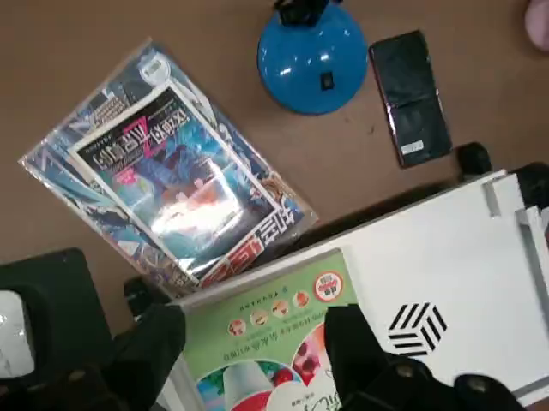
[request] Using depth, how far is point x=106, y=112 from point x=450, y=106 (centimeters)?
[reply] about 44.5cm
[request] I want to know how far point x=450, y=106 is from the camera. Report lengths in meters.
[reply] about 0.449m
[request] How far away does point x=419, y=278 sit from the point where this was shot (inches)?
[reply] about 13.7in
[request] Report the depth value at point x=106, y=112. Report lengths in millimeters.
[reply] about 394mm
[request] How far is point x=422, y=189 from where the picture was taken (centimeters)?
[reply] about 45.8cm
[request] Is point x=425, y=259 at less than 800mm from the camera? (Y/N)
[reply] Y
